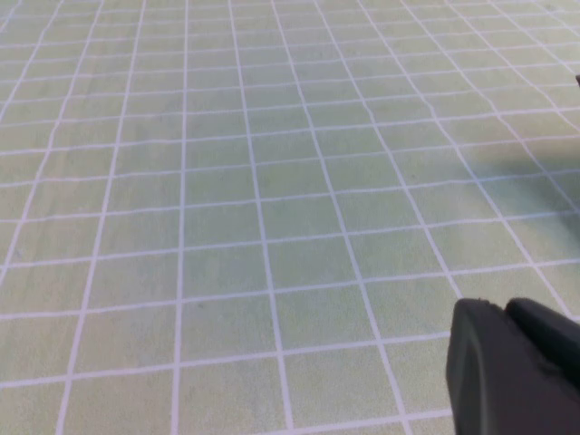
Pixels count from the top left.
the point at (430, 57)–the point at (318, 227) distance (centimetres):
25.7
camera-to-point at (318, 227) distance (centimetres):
32.3
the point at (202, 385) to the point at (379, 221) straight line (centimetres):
14.4
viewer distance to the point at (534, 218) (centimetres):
32.4
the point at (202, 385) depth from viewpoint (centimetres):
24.4
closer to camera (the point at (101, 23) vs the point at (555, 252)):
point at (555, 252)
